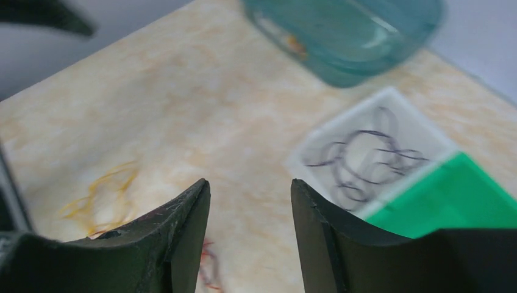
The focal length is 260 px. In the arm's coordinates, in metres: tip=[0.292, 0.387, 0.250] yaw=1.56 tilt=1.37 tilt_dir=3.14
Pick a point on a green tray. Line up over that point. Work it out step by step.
Green tray: pixel (456, 198)
Spot straight below the gripper: (258, 247)
Error right in the picture ≈ 0.264 m
Error up in the picture ≈ 0.056 m
Picture right, in the arm's axes = (cos(yaw), sin(yaw)) = (cos(1.56), sin(1.56)) = (0.011, 1.000)
Picture up, in the arm's axes = (-sin(yaw), cos(yaw)) = (-1.000, 0.011)
Move = error right × picture right + error up × picture up = 0.264 × (0.011, 1.000) + 0.056 × (-1.000, 0.011) = (-0.053, 0.265) m
Goal = tip + move = (0.292, 0.387) + (-0.053, 0.265) = (0.239, 0.652) m
Distance to move = √((-0.053)² + 0.265²) = 0.270 m
Lined up to begin with (within 0.02 m)? 0.270 ≥ 0.02, so no
